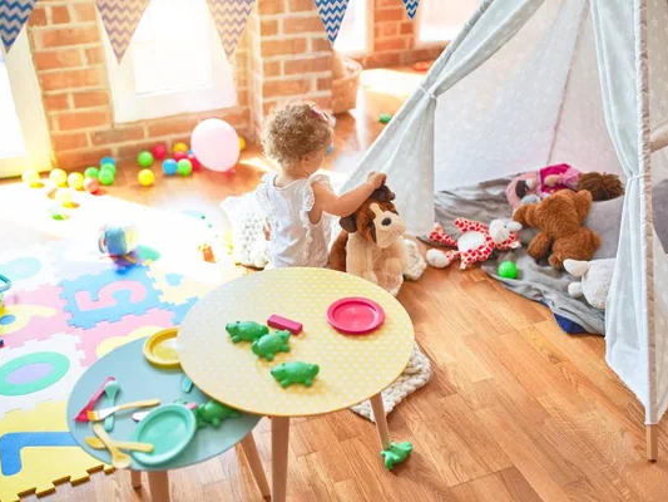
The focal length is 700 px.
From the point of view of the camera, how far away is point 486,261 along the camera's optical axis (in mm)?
2587

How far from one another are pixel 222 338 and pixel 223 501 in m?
0.43

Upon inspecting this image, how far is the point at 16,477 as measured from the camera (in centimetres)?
172

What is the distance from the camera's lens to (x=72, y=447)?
181 cm

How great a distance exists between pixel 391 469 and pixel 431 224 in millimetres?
1116

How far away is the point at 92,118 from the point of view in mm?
3224

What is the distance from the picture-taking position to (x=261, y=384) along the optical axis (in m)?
1.41

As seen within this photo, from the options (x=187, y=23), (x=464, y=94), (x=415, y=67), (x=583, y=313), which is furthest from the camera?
(x=415, y=67)

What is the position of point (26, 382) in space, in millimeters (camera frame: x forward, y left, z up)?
(2025, 886, -378)

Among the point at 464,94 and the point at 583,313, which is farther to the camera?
the point at 464,94

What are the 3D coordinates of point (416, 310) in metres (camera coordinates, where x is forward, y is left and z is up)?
(2.35, -0.28, -0.20)

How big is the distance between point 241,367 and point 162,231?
147cm

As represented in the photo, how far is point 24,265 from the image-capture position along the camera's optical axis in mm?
2571

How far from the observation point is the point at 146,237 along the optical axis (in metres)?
2.76

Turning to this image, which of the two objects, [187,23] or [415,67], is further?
[415,67]

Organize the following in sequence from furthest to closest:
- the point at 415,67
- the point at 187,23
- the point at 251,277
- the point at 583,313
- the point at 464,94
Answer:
the point at 415,67 > the point at 187,23 > the point at 464,94 > the point at 583,313 > the point at 251,277

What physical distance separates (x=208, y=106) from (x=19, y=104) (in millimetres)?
860

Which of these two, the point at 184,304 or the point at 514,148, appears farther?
the point at 514,148

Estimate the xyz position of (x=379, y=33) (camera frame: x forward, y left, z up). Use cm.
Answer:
(463, -30, 143)

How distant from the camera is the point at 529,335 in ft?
7.29

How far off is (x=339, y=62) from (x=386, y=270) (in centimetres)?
184

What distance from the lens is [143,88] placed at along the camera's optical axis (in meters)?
3.30

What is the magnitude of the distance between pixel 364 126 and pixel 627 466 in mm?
2443
